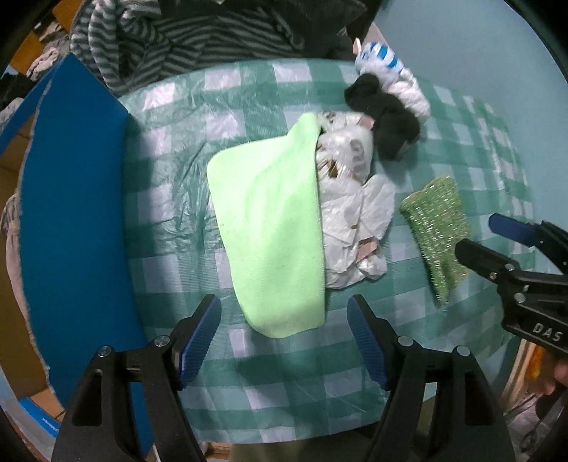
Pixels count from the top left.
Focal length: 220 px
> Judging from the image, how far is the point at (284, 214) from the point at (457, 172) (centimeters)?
Roughly 20.7 centimeters.
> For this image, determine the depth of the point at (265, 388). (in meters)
Approximately 0.154 meters.
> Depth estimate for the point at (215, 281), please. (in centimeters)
15.7 centimeters.
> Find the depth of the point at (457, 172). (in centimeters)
Its depth is about 17.5 centimeters.
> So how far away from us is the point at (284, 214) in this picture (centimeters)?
It's 12.7 centimeters away.
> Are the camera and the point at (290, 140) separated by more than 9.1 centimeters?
yep
